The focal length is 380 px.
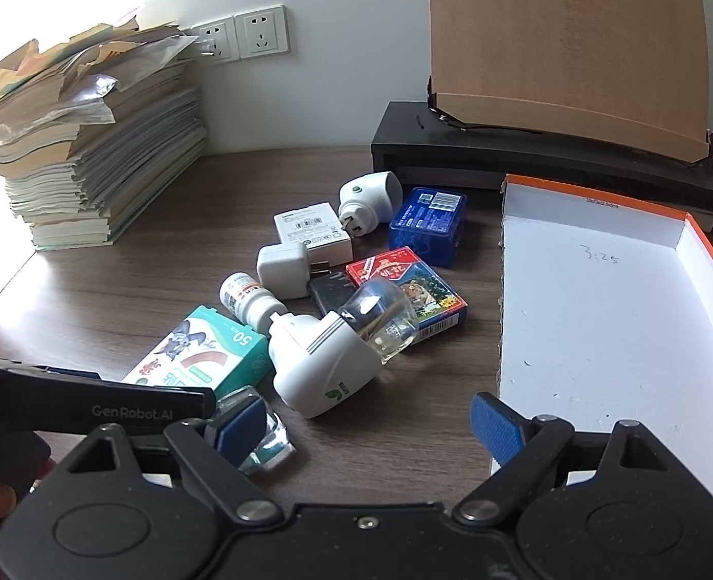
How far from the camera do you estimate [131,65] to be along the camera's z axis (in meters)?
0.367

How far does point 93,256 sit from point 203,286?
0.740ft

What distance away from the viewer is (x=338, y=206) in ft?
1.435

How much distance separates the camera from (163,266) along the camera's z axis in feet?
1.250

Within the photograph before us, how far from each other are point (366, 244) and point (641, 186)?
0.337m

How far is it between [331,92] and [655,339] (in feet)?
1.807

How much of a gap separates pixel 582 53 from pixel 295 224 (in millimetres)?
395

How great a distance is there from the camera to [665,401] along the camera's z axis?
200 mm

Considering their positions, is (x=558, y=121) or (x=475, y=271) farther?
(x=558, y=121)

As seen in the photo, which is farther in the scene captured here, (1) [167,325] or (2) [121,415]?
(1) [167,325]

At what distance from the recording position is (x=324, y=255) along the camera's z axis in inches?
13.39

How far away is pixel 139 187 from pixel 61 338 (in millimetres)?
254

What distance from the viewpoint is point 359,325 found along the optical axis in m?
0.222

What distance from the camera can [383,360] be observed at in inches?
9.13

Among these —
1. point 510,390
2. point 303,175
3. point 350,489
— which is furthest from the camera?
point 303,175

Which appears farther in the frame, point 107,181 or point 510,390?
point 107,181

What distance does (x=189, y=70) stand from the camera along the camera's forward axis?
1.780 ft

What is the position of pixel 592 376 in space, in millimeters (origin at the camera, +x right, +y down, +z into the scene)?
(168, 60, 229)

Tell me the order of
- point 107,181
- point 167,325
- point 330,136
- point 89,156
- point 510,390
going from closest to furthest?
point 510,390
point 167,325
point 89,156
point 107,181
point 330,136

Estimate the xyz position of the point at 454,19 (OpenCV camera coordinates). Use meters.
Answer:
(0.110, -0.315, 0.350)

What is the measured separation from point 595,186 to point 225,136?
0.595m

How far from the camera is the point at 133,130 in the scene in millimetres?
439

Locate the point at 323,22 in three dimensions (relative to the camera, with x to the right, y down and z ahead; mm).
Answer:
(-53, -408, 474)
